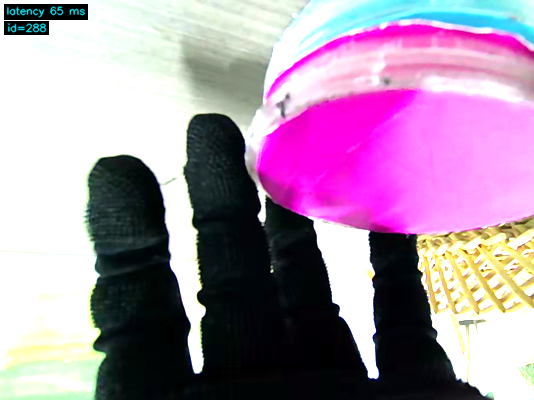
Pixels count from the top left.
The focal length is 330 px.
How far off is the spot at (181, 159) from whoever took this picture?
7.0 inches or so.

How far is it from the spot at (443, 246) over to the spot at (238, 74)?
6.8 inches or so.

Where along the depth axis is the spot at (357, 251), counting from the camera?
Maybe 18.1 inches.

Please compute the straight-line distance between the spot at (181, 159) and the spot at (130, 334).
I'd say 4.1 inches.

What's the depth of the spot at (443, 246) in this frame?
Around 8.1 inches.

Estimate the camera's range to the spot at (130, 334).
Looks like 3.5 inches.

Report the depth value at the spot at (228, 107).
Maybe 5.1 inches.

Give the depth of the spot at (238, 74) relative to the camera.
4.4 inches, roughly.

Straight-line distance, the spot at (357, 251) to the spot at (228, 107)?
approx 14.8 inches

